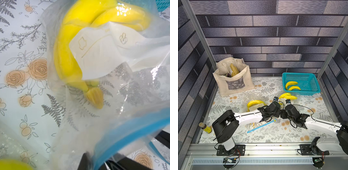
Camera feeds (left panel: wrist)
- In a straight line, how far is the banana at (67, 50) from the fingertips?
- About 120 millimeters straight-line.
